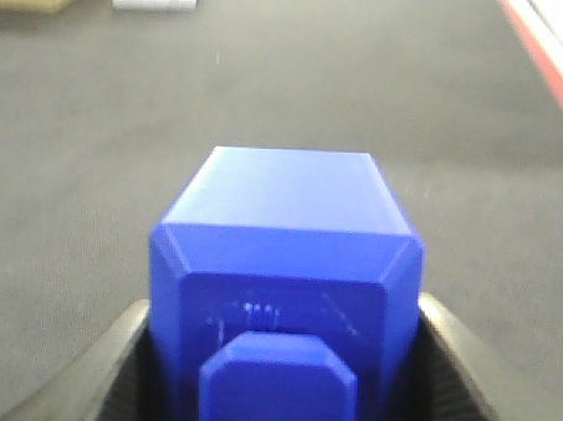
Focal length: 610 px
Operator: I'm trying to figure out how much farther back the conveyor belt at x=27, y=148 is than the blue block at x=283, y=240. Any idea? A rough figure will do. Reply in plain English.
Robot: Relative to the blue block at x=283, y=240, the conveyor belt at x=27, y=148 is further back by 54 centimeters.
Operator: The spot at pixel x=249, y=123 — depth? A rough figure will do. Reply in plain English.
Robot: The camera depth at the spot at pixel x=249, y=123 is 71 centimeters.
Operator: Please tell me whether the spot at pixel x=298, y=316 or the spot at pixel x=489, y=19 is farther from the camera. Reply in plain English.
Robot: Measured from the camera, the farther of the spot at pixel x=298, y=316 and the spot at pixel x=489, y=19 is the spot at pixel x=489, y=19.
